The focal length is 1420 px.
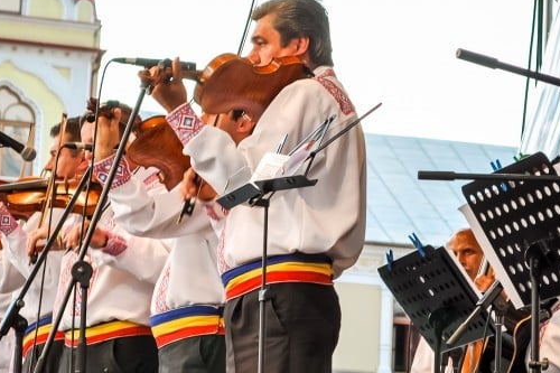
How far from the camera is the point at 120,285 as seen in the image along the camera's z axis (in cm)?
567

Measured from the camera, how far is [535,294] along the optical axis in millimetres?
4387

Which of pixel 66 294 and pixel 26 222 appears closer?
pixel 66 294

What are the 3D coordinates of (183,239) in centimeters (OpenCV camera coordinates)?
(-36, 20, 532)

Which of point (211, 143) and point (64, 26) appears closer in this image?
point (211, 143)

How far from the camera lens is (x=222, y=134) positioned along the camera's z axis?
4.60m

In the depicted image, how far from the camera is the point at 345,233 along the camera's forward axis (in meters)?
4.57

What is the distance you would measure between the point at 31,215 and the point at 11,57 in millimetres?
16804

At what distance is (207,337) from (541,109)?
371 centimetres

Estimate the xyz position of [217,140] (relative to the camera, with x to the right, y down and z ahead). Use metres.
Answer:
(-0.20, -0.15, 4.57)

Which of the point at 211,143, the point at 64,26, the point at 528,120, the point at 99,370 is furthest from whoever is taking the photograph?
the point at 64,26

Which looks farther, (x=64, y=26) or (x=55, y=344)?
(x=64, y=26)

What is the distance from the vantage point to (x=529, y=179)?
14.2 ft

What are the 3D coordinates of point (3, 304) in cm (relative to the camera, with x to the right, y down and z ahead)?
(-132, 56, 678)

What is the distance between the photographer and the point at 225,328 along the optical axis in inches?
186

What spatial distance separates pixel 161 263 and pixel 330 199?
1.23 m

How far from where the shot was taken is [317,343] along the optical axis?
14.9ft

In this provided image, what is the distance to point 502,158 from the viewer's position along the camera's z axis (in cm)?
2727

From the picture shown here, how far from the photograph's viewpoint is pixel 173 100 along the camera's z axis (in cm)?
465

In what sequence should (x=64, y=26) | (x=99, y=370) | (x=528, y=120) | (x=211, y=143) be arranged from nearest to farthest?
1. (x=211, y=143)
2. (x=99, y=370)
3. (x=528, y=120)
4. (x=64, y=26)

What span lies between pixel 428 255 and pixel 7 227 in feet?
6.40

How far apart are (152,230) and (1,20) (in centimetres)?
1839

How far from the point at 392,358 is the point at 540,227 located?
2067cm
